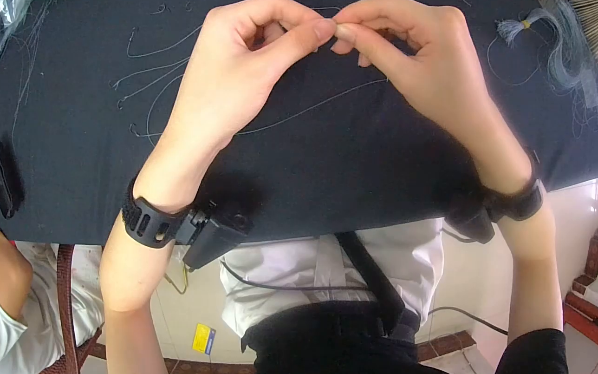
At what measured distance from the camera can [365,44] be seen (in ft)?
0.50

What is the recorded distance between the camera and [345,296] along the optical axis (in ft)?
1.36

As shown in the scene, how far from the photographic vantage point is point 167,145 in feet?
0.48

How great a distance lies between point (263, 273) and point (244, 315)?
8.2 centimetres

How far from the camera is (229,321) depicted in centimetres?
44.7

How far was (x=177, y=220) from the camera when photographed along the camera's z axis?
189mm

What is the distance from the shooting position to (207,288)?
1042 millimetres

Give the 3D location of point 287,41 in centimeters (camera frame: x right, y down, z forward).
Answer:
(-0.7, -7.8, 13.9)

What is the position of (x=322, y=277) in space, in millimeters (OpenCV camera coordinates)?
(36, 146, 440)

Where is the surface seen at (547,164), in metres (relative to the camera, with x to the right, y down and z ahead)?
(0.289, -0.021, 0.237)

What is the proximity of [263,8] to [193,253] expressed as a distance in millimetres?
182

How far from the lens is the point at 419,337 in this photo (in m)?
0.99

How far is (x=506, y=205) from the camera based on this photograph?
0.19 meters

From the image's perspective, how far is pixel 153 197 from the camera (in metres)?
0.16
